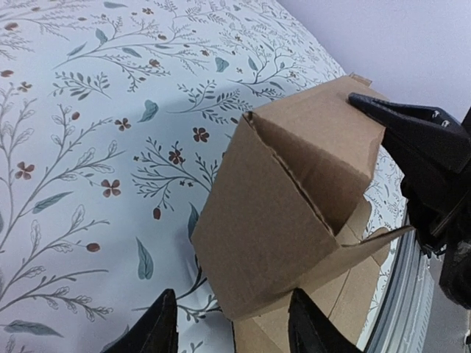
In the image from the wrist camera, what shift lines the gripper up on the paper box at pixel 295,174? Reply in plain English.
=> Lining up the fingers on the paper box at pixel 295,174 means moving them 2.0 centimetres right and 5.2 centimetres up.
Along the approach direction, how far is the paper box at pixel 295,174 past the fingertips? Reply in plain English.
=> Counting only the direction the gripper points, the paper box at pixel 295,174 is ahead of the jaw tips by 1.2 centimetres.
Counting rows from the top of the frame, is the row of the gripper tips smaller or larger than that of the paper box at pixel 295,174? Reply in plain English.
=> The row number is larger for the gripper tips.
